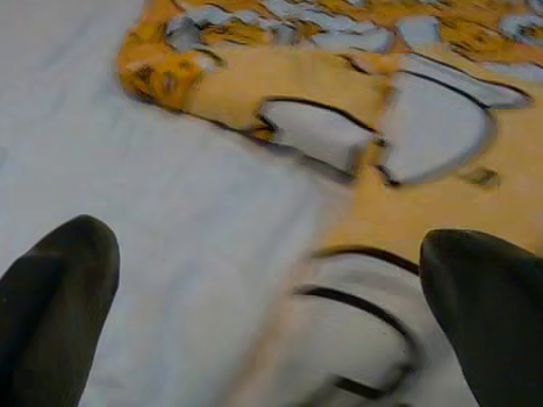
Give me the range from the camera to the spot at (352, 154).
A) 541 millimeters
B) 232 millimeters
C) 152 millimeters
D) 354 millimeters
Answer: D)
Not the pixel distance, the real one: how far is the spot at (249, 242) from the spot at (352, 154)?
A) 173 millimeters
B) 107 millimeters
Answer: B)
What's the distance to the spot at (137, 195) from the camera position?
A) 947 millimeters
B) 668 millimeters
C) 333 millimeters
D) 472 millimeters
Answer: C)
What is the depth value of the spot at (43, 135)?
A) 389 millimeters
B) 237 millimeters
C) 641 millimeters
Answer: A)
